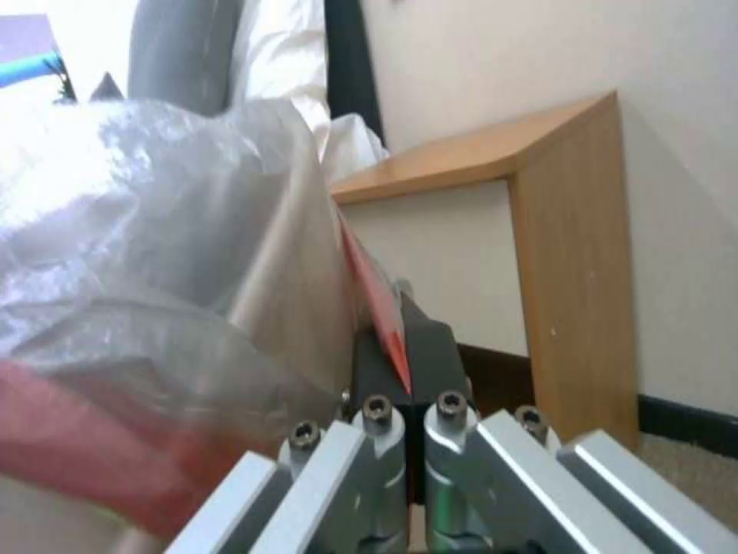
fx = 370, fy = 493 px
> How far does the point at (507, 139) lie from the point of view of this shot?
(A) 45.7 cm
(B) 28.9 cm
(A) 45.7 cm
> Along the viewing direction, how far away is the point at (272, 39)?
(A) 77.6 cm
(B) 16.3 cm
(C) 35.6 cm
(A) 77.6 cm
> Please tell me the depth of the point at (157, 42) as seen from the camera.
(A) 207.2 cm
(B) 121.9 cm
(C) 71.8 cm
(C) 71.8 cm
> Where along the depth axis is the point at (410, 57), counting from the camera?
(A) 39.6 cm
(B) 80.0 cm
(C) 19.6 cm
(B) 80.0 cm
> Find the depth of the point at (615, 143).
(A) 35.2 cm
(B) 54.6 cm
(B) 54.6 cm
